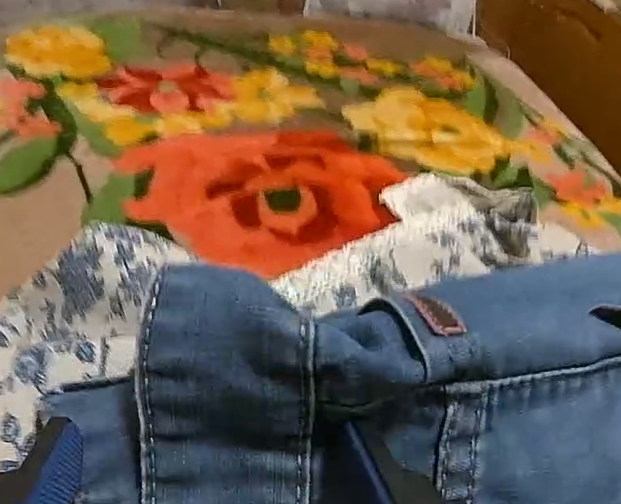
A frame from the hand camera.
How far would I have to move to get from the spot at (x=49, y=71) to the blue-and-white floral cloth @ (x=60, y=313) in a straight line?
Approx. 22.5 in.
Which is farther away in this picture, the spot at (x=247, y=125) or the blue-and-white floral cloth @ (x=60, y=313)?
The spot at (x=247, y=125).
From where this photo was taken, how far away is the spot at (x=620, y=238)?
Approx. 28.5 in.
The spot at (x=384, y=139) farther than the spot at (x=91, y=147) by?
Approx. 5.8 in.
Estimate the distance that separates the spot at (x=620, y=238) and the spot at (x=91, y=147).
Approx. 32.6 in.
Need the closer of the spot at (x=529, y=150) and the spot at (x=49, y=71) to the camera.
The spot at (x=49, y=71).
